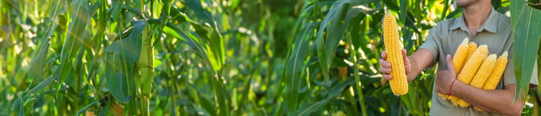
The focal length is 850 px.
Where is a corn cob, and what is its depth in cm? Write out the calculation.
Position in the image: (395, 56)
Edge pixels: (387, 11), (400, 93)
Apparent span = √((400 − 387)² + (93 − 11)²) = 83 px
Real span ≈ 21.2 cm
Depth = focal length × real span ÷ apparent span = 850 × 21.2 ÷ 83 = 217.1 cm
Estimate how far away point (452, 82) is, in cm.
235.2
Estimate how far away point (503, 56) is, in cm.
233.1
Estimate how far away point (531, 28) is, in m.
2.191
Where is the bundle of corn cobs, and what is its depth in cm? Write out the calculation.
Position in the image: (477, 68)
Edge pixels: (451, 101), (506, 51)
Apparent span = √((506 − 451)² + (101 − 51)²) = 74 px
Real span ≈ 20.4 cm
Depth = focal length × real span ÷ apparent span = 850 × 20.4 ÷ 74 = 234.3 cm
